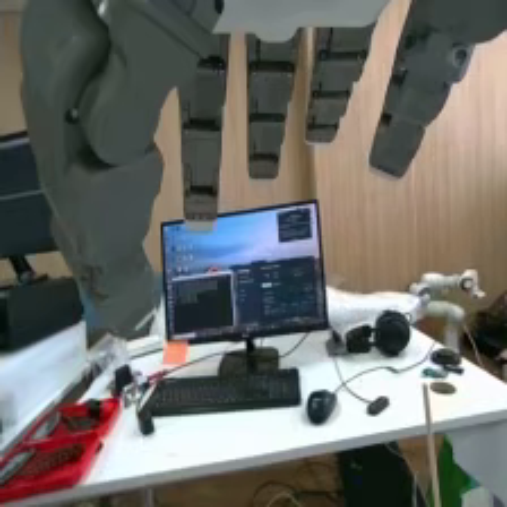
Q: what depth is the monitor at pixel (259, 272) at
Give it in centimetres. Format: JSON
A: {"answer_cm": 103.3}
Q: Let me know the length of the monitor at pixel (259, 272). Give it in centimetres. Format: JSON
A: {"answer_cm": 53.4}
